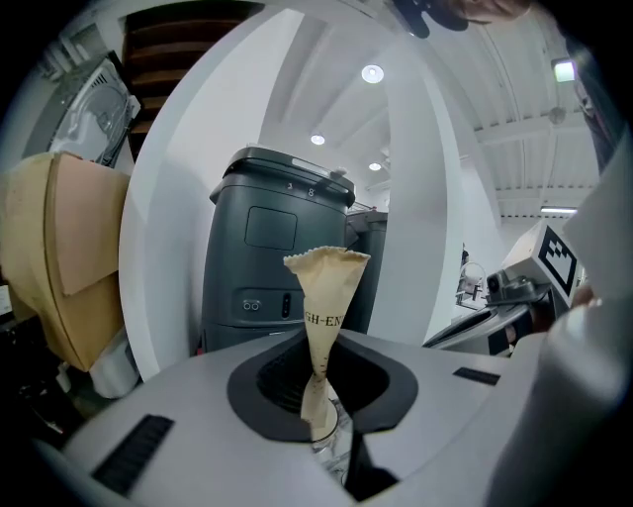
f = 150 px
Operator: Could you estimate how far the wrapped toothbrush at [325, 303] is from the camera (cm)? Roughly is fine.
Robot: 8 cm
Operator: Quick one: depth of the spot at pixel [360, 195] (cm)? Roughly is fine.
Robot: 657 cm
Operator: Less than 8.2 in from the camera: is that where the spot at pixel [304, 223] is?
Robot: no
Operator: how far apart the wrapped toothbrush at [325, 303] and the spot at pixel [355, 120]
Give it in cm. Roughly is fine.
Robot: 598 cm
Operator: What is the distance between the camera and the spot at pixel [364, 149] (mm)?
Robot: 4972 mm
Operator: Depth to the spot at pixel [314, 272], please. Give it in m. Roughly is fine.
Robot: 0.09 m
